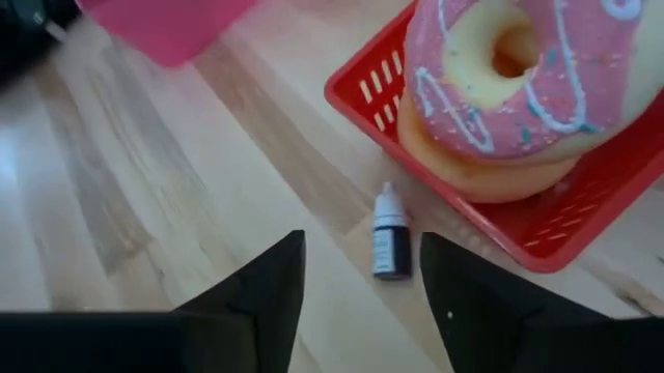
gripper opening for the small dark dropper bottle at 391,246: 0.7 in
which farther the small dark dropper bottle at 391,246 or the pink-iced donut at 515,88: The small dark dropper bottle
